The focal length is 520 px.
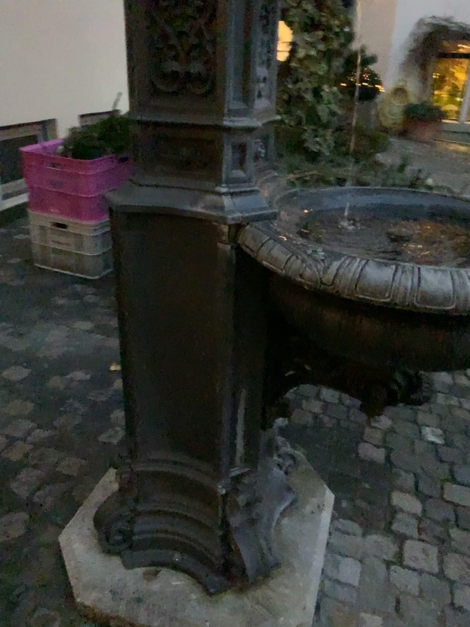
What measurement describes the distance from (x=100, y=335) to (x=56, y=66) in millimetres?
2800

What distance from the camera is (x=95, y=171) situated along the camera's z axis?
2.97 m

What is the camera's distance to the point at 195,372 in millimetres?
1151

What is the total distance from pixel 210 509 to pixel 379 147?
2.14 m

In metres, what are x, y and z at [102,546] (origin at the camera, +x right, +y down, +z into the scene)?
(-0.34, 0.63, 1.36)

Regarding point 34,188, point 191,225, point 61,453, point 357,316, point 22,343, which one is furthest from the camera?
point 34,188

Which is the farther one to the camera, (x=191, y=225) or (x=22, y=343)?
(x=22, y=343)

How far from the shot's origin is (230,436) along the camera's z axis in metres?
1.18

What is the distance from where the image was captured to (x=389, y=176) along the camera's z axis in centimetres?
244

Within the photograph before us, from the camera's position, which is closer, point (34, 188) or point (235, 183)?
point (235, 183)

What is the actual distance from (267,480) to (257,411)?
0.35m

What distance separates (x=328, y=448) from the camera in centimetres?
195

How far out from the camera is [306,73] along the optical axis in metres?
2.57

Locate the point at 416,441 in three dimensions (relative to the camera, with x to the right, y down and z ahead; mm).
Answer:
(717, 528, 2033)

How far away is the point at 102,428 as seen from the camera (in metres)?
1.96

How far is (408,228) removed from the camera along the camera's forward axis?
1.12m

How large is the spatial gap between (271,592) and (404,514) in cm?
62

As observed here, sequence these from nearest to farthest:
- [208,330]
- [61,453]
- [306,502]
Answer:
[208,330] → [306,502] → [61,453]

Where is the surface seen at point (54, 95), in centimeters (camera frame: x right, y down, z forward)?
(-148, -174, 425)

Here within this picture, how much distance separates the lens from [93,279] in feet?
10.1

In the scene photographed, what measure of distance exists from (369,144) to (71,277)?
1.86 meters

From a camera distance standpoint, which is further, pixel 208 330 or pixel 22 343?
pixel 22 343

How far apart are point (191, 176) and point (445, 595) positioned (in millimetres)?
1325
